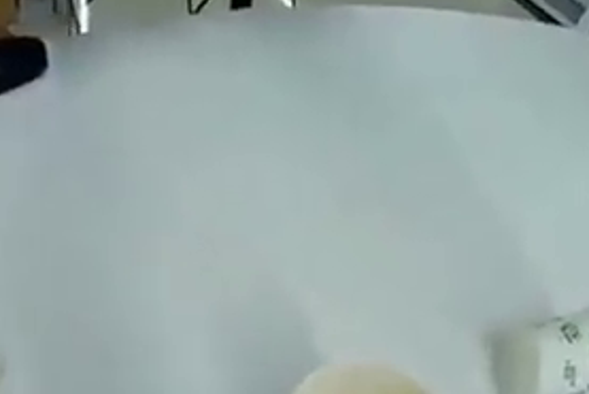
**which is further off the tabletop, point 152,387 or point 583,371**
Point 583,371 is higher.

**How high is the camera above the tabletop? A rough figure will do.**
It's 26 cm up.

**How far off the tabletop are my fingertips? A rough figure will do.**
The drop is 13 cm.

